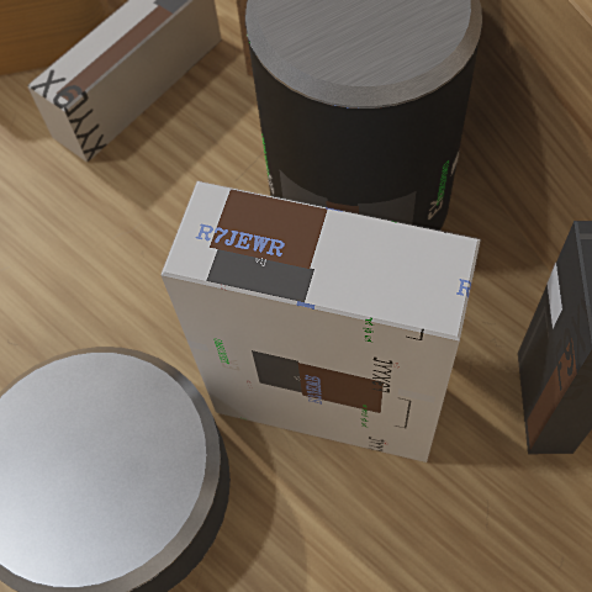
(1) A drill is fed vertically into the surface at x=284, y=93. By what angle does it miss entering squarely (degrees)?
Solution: about 90°
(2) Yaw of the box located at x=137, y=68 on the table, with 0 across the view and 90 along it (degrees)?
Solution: about 51°
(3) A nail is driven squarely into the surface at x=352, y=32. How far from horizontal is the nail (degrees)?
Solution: about 90°
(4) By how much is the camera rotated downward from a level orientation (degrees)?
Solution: about 63°
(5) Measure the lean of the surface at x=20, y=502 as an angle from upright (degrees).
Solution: about 90°
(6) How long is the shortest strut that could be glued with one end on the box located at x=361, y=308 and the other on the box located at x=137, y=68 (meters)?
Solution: about 0.109 m
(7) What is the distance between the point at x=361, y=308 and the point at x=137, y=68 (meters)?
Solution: about 0.197 m
